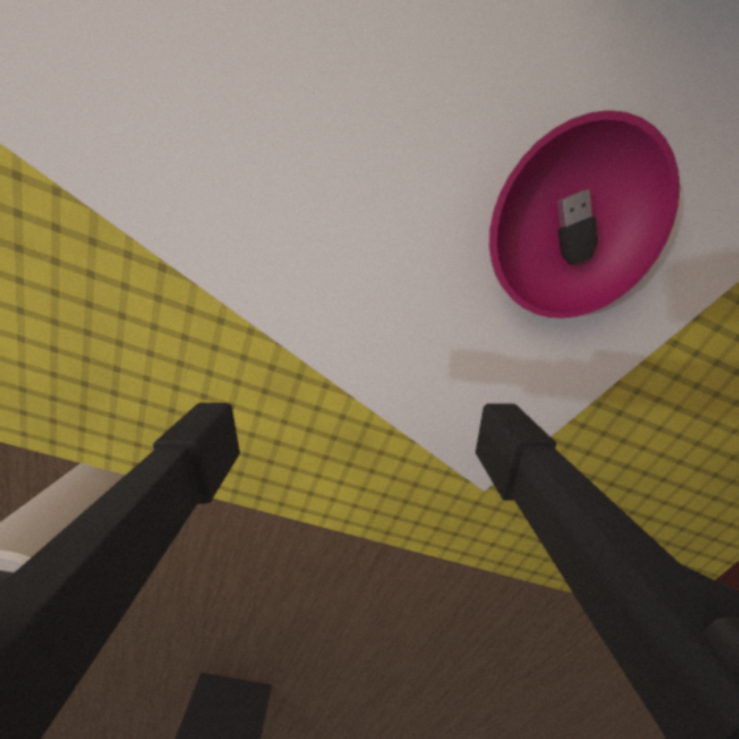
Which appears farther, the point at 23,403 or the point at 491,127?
the point at 23,403

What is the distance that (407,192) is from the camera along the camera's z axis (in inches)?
5.49

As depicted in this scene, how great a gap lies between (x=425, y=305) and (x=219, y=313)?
114mm

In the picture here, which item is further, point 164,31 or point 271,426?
point 271,426

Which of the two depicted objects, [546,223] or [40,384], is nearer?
[546,223]

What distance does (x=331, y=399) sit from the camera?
0.596 feet

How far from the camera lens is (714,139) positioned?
135mm

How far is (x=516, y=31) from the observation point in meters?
0.12

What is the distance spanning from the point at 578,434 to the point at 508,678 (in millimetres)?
2474

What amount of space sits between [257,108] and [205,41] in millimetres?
28

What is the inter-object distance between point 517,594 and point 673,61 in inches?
75.97

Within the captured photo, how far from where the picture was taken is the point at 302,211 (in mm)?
141

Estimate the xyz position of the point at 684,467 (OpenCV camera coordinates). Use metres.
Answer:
(0.225, 0.070, 0.208)

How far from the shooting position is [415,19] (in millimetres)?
117

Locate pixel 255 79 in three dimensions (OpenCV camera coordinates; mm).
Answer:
(-48, -123, 123)

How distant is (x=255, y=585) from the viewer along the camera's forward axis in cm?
138.2

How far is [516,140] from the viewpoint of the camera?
0.436ft
